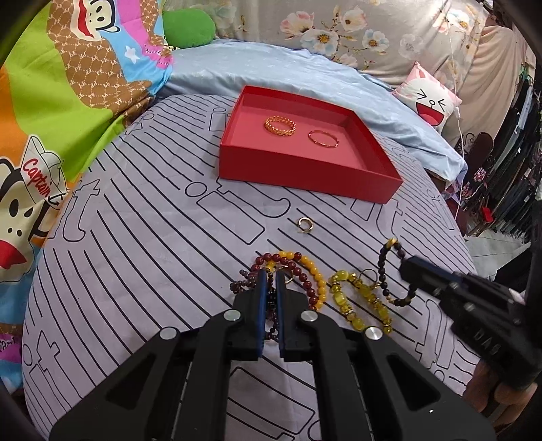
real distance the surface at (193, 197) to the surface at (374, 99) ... 794 mm
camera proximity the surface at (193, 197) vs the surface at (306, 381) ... The surface at (306, 381)
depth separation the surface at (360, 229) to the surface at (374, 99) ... 402 mm
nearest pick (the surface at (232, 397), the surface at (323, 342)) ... The surface at (323, 342)
